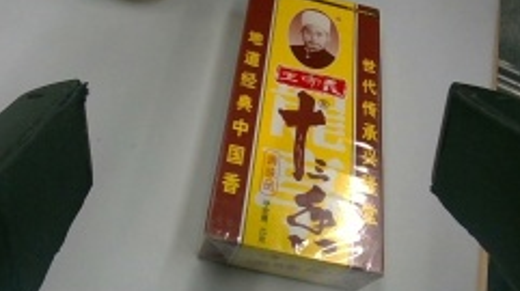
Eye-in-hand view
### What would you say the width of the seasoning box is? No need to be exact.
6 cm

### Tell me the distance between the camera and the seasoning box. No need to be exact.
15 cm

